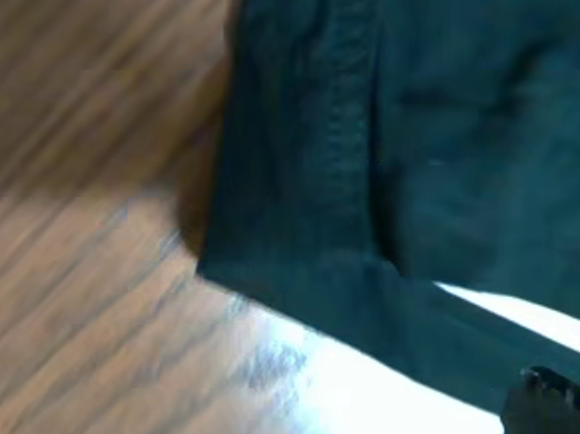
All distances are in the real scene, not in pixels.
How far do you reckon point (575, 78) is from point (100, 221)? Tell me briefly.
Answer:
Roughly 128 mm in a straight line.
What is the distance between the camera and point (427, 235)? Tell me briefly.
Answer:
Point (427, 235) sits about 175 mm away.
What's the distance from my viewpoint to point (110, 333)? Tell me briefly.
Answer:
Looks like 170 mm.
